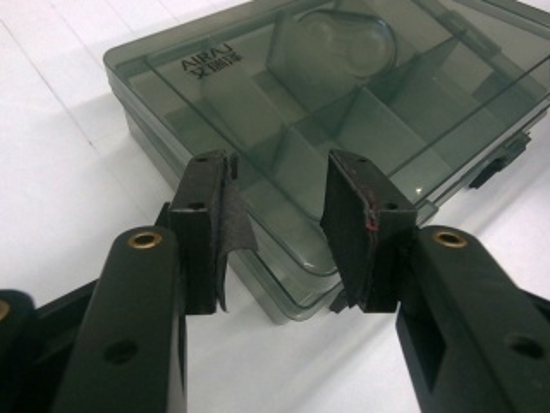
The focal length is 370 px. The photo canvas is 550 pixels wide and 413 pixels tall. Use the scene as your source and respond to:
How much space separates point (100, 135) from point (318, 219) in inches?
4.85

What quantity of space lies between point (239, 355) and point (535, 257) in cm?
17.2

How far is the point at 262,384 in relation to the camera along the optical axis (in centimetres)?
15.1

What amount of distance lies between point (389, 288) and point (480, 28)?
0.21 metres

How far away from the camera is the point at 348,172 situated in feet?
0.32

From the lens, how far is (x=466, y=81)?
0.20 meters

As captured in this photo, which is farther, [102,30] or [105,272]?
[102,30]

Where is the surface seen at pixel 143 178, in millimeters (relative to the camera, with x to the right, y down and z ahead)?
(-65, -14, 182)

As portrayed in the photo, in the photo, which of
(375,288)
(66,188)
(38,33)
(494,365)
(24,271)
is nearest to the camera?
(494,365)

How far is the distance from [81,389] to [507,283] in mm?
69

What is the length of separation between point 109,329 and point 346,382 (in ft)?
0.43

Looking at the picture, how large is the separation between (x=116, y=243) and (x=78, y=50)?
7.33 inches

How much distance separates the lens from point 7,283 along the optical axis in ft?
0.48

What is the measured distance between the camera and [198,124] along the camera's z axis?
0.15m

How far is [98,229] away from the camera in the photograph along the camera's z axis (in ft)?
0.54

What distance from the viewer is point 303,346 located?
16.1 cm

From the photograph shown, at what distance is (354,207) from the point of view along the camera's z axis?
0.294 ft

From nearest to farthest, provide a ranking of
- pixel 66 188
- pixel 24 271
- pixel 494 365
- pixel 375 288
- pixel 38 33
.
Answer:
pixel 494 365, pixel 375 288, pixel 24 271, pixel 66 188, pixel 38 33

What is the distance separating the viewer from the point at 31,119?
0.18 m

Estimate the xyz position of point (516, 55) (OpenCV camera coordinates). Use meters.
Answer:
(0.136, -0.085, 0.215)

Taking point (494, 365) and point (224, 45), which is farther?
point (224, 45)

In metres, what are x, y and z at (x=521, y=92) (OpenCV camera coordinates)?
(0.128, -0.060, 0.199)
